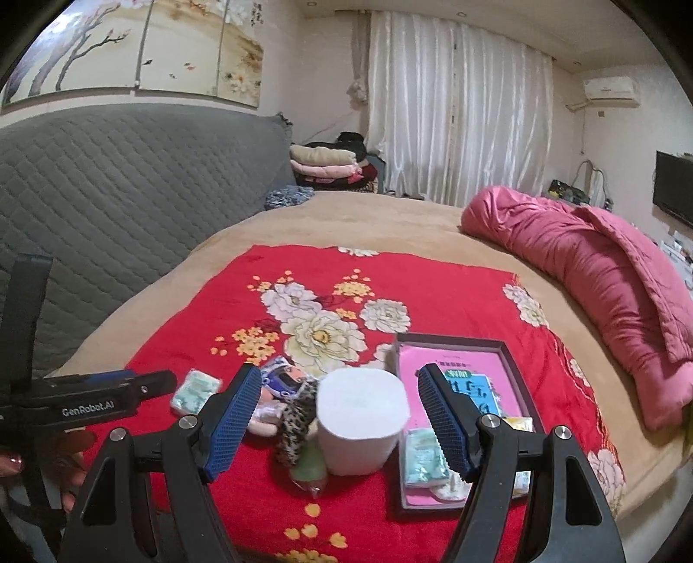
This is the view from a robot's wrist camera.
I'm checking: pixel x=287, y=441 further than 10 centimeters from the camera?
Yep.
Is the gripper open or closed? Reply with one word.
Open
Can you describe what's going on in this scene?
A gripper device is held over a bed in a bedroom, where a red floral cloth is spread out with a white roll, a few small items and a dark-edged pink tray on it. Around it are a grey quilted headboard, a rumpled pink comforter and a stack of folded fabrics. Pale curtains hang at the back, with floral artwork on the left wall and a screen on the right.
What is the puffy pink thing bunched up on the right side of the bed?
A quilted comforter
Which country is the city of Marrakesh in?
Morocco
